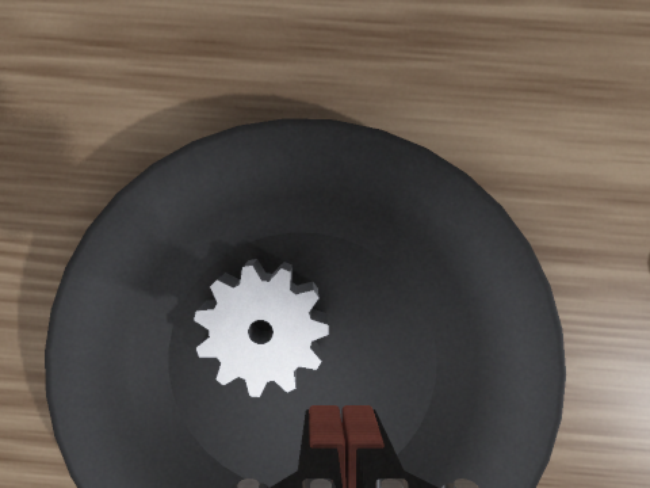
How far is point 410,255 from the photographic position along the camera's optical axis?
0.197 metres

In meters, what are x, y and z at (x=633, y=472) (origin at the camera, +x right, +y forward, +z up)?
(0.141, 0.220, -0.105)

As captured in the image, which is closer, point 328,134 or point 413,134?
point 328,134

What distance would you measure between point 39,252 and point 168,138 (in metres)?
0.079

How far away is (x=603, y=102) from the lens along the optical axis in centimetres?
20.1

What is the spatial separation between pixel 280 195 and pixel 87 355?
0.106 metres

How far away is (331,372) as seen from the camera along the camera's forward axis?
0.205m

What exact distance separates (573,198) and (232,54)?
15.9cm

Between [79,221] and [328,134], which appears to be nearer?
[328,134]

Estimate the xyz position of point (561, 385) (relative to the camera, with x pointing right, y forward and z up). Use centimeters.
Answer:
(9.4, 18.8, -5.6)

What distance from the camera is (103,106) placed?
19.3 centimetres

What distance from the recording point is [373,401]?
0.681ft

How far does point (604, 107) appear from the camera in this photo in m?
0.201

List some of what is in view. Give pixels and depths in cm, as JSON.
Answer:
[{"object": "gear", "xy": [255, 343], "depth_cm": 18.4}, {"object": "plate", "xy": [387, 294], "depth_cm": 20.2}]

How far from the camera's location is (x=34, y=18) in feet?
0.615

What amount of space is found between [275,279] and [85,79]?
0.395ft

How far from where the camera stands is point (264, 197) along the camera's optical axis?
189 mm
